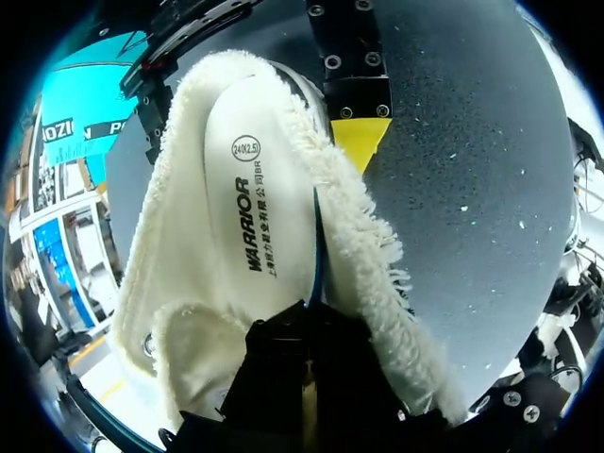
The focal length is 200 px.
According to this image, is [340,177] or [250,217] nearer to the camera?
[340,177]

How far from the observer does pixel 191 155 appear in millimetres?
80

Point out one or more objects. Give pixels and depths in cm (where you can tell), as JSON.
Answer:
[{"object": "smooth off-white insole", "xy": [256, 227], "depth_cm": 9.0}, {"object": "black counter", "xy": [472, 142]}]

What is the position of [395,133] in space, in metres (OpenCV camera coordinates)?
(0.040, -0.045, 0.077)

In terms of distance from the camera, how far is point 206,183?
0.292ft

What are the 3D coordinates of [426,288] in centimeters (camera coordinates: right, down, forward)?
(6.5, 3.1, 9.3)

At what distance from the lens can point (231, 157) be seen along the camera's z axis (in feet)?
0.266

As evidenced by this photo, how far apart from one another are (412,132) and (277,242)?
81mm

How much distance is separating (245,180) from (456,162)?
9.8 cm

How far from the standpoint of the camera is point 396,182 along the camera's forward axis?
0.084m

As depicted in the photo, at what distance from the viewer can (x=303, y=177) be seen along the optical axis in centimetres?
7.5

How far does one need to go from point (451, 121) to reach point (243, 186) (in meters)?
0.103

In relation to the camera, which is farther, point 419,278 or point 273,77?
point 419,278

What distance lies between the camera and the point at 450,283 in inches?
3.40

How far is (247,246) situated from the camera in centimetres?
9.5

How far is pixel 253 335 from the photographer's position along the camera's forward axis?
0.222ft
